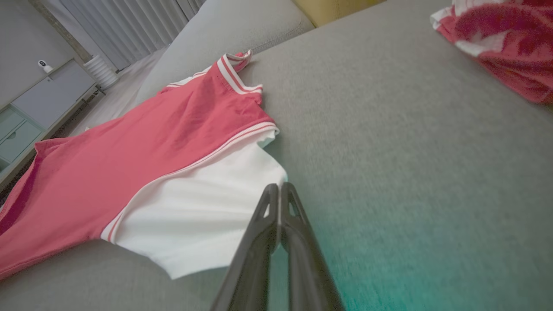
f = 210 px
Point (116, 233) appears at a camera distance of 15 centimeters.
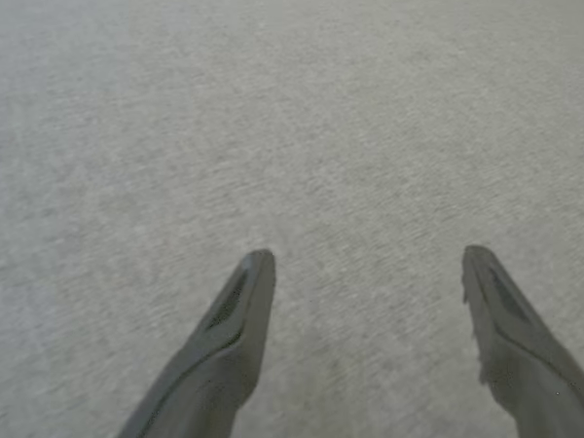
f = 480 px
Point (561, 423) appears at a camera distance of 6 centimeters.
